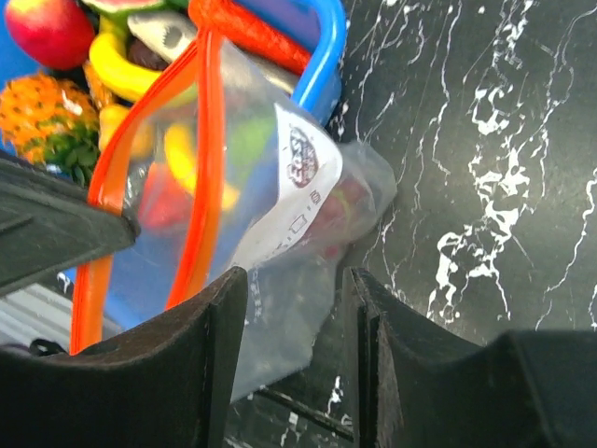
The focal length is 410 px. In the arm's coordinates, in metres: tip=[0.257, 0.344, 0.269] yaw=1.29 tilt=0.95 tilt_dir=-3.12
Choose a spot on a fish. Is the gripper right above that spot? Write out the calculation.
Fish: pixel (165, 30)
Spot straight below the gripper: (403, 248)
Offset right in the image ~ -0.196 m
Offset up in the image ~ 0.199 m
Image right, in the arm's axes = (cos(yaw), sin(yaw)) = (cos(1.29), sin(1.29)) = (0.277, 0.961)
Image up, in the arm's axes = (-sin(yaw), cos(yaw)) = (-0.961, 0.277)
Move = offset right * image right + offset up * image up = -0.196 * (0.277, 0.961) + 0.199 * (-0.961, 0.277) = (-0.246, -0.133) m
Goal = tip + move = (0.257, 0.344) + (-0.246, -0.133) = (0.011, 0.211) m
Length of the move = sqrt((-0.246)**2 + (-0.133)**2) = 0.280 m
Lined up (within 0.02 m)? 0.280 >= 0.02, so no
